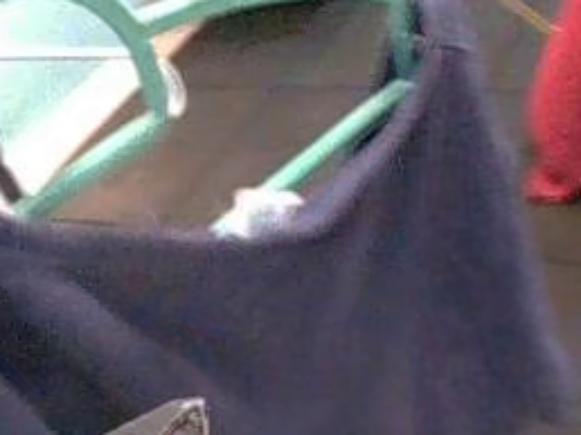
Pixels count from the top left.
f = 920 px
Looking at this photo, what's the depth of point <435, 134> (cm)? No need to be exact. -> The z-distance from the camera to point <435, 134> is 32 centimeters.
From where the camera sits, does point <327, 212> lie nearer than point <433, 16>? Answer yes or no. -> Yes
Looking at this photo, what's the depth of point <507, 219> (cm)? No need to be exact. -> The distance from the camera to point <507, 219> is 35 centimeters.
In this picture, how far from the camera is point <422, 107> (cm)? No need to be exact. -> Along the camera's viewing axis, point <422, 107> is 31 centimeters out.
